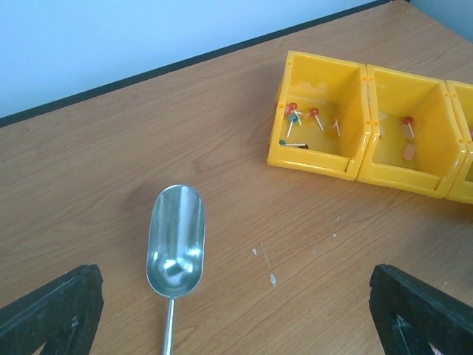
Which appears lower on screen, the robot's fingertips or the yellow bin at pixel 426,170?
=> The robot's fingertips are lower in the picture.
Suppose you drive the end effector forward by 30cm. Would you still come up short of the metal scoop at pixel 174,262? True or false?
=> false
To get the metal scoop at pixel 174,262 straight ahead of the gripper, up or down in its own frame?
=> It's down in the gripper's frame.
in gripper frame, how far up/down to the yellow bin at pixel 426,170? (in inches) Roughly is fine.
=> Move 4in down.
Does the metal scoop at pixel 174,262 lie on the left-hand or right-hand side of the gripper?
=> The metal scoop at pixel 174,262? left.
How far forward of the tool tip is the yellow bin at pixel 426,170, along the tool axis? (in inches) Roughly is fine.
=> It's 12in.
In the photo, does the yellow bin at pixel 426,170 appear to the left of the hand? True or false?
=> false
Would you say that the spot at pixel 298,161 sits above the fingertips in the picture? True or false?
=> True.
